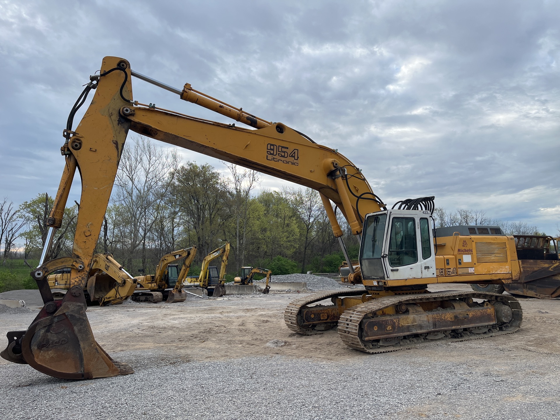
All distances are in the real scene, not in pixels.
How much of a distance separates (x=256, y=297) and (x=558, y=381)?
686 inches

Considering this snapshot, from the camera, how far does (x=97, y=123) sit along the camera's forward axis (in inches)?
233

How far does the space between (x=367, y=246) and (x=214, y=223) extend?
3490 cm

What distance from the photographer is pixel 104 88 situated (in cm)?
604

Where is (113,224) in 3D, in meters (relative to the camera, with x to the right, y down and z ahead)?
(-15.20, 1.29, 35.44)

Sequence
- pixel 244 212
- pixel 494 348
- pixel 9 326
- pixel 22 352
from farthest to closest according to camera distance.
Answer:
1. pixel 244 212
2. pixel 9 326
3. pixel 494 348
4. pixel 22 352

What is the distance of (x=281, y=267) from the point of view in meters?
37.2

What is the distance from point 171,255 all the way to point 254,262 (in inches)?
1136

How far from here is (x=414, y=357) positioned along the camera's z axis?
6.62 m

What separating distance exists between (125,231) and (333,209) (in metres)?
30.3

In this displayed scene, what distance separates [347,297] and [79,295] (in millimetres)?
5905

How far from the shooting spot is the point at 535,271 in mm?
16438

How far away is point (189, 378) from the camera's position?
5.43 meters

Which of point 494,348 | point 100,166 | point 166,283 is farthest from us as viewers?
point 166,283

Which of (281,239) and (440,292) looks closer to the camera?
(440,292)

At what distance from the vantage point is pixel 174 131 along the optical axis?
647cm

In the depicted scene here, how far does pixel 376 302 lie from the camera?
288 inches

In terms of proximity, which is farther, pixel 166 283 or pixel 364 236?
pixel 166 283

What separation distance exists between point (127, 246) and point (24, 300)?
16.9m

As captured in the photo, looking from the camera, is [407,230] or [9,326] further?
[9,326]

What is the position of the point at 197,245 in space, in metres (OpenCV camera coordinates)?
(-8.72, 3.73, 41.19)

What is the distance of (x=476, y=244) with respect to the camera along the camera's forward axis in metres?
8.66

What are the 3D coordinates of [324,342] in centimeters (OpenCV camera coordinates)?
(91, 274, 802)
